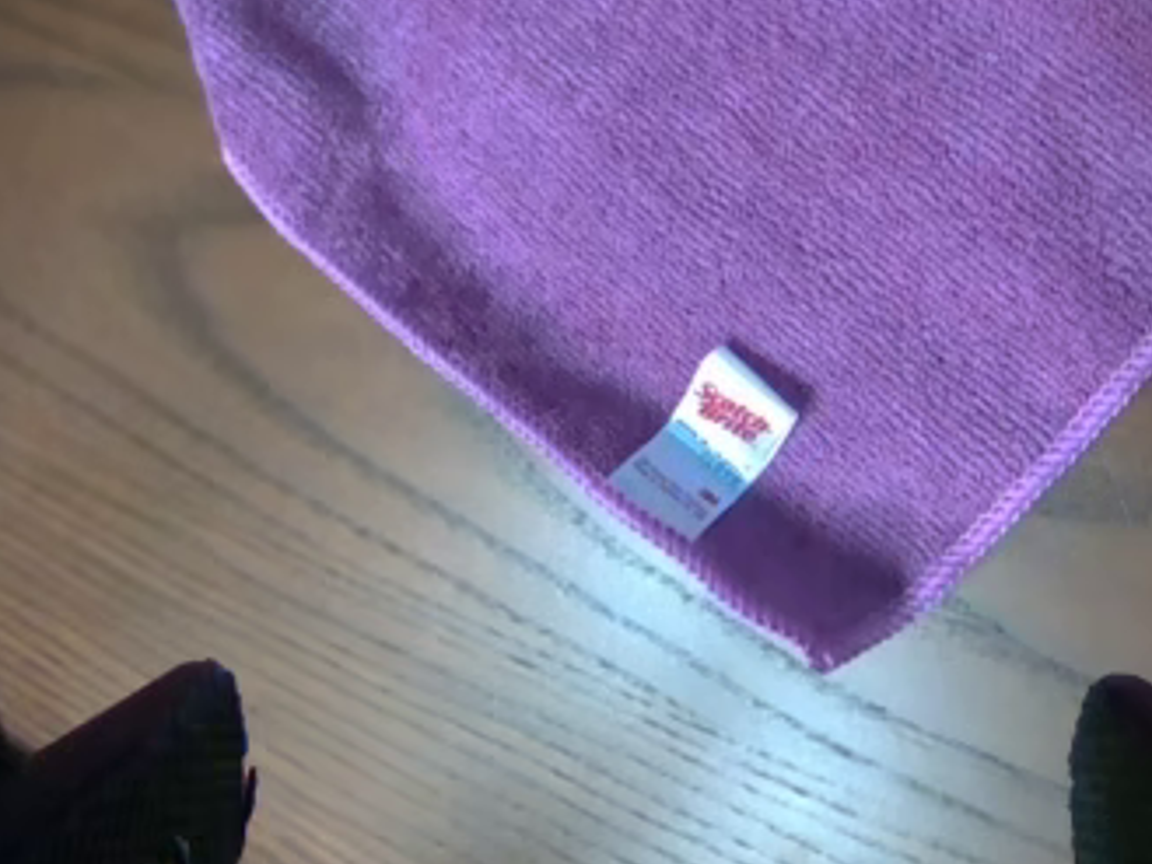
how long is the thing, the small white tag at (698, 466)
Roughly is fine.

3 centimetres.

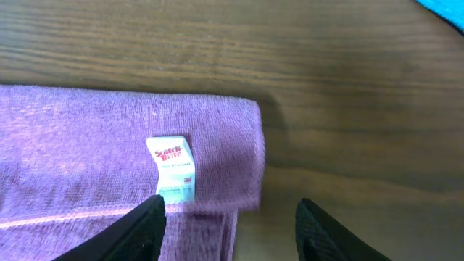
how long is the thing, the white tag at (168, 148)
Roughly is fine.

3 centimetres.

